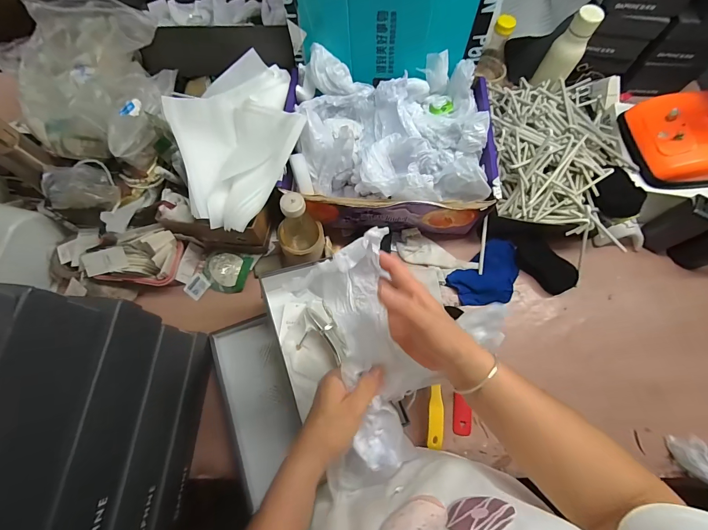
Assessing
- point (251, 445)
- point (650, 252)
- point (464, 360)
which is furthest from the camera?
point (650, 252)

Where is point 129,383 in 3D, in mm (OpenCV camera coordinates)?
(-271, 144, 396)

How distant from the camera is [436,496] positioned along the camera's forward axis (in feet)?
1.00

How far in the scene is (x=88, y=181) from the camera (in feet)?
2.01

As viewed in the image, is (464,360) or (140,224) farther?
(140,224)

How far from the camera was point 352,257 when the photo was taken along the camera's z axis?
339 mm

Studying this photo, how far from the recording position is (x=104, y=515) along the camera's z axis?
0.37 meters

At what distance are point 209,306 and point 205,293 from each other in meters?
0.03

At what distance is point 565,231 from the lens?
0.64 meters

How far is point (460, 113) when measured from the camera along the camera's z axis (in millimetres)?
672

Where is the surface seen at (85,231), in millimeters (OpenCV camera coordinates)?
(-541, -67, 661)

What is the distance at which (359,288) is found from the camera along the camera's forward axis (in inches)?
13.89

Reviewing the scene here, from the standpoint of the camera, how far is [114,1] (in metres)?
0.58

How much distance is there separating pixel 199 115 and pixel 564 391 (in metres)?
0.85

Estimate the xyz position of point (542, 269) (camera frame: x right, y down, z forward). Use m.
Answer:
(0.392, 0.009, 0.682)

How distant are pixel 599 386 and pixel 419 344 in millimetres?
517

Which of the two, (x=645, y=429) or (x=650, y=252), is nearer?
(x=645, y=429)

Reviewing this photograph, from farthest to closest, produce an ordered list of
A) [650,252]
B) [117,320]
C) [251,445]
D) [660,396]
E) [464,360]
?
[650,252], [660,396], [251,445], [117,320], [464,360]

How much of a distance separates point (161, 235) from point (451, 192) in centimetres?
55.4

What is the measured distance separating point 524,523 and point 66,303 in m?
0.45

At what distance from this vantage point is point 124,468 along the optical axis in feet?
1.30

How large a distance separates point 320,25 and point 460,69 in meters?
0.27
